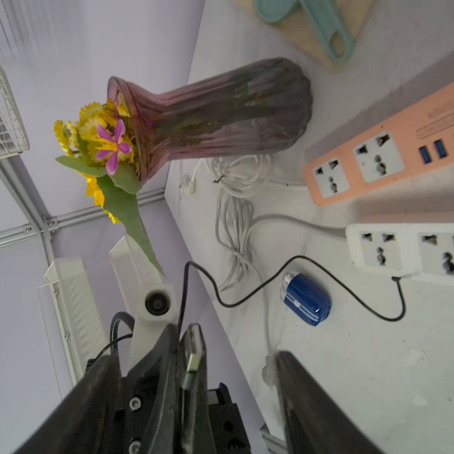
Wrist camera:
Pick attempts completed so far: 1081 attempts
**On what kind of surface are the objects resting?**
A pale, whitish tabletop

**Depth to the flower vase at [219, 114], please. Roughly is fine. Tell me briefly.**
Estimated at 27 centimetres.

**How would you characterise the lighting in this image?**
The lighting is rather dim and the image appears somewhat muted.

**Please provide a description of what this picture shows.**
A sideways view from a gripper shows a vase of flowers, an orange and a white power strip, a small blue object, a teal utensil and several cables on a pale surface.

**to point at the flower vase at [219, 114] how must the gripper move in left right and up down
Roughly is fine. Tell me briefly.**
3 centimetres right and 6 centimetres up.

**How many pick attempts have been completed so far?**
A total of 1081 pick attempts have been completed so far.

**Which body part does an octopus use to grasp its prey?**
Its arms, which bear suckers

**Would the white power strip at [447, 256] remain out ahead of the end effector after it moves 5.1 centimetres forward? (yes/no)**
Yes.

